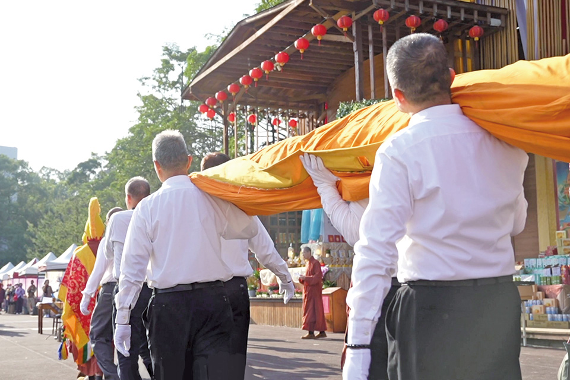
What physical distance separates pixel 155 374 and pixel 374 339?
4.10 feet

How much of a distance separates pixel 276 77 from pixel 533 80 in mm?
14547

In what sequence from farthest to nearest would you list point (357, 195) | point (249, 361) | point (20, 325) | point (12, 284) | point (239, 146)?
point (12, 284) → point (239, 146) → point (20, 325) → point (249, 361) → point (357, 195)

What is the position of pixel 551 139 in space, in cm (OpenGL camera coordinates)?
(90, 17, -236)

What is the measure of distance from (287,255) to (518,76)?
17.4 metres

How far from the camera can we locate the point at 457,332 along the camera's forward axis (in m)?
2.16

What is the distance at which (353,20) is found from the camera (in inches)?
495

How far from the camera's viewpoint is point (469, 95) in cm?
240

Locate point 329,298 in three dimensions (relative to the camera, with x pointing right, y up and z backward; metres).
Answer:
(0.91, -2.23, -14.35)

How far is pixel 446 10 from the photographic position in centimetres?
1210

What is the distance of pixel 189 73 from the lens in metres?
34.9

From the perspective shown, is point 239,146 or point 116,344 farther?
point 239,146

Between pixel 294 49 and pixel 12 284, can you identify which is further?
pixel 12 284

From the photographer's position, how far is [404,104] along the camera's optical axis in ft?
7.78

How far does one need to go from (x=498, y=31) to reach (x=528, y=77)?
36.5ft

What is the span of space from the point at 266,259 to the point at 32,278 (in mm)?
37064

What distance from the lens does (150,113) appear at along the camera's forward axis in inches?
1503

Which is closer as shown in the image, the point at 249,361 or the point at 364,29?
the point at 249,361

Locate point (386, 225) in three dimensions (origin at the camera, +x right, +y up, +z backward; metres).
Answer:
(0.31, -0.11, -2.15)

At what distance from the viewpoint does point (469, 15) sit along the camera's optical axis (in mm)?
12383

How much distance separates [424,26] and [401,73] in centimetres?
1158

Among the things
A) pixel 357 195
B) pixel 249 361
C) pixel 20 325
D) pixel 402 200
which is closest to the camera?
pixel 402 200

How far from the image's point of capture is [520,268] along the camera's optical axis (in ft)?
39.7
